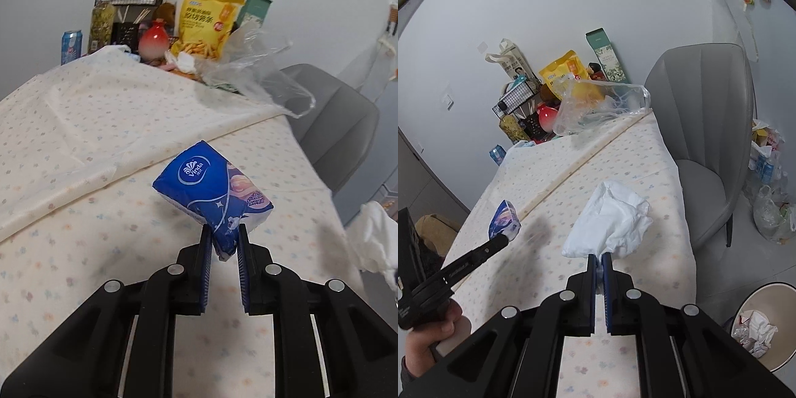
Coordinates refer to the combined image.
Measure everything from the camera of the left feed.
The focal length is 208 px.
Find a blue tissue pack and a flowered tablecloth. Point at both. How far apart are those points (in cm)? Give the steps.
Blue tissue pack: at (213, 192), depth ≈ 12.5 cm
Flowered tablecloth: at (54, 151), depth ≈ 19.9 cm
Offset across the image ≈ 21.3 cm
Depth offset = 19.9 - 12.5 = 7.4 cm
Total distance = √(offset across the image² + depth offset²) = √(21.3² + 7.4²) = 22.5 cm
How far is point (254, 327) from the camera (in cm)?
13.9
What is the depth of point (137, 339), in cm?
4.2
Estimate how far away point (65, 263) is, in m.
0.13
